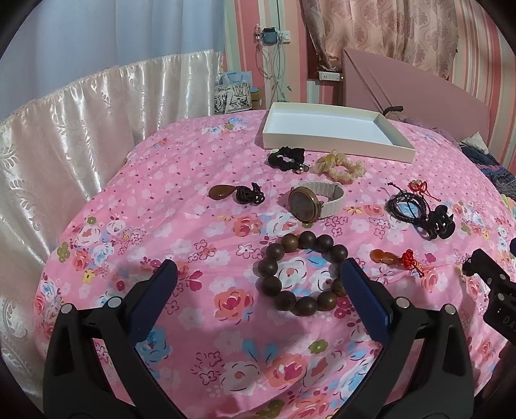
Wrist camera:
- If the camera's axes are x forward, y left, z up, what are the coordinates of the watch relative to the camera, in cm?
= (22.9, -5.8, -0.3)
- Where is the brown pendant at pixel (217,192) located with respect to the camera? Answer as x, y, z in cm, with axes x forward, y left, z up.
= (28.4, 5.7, 1.9)
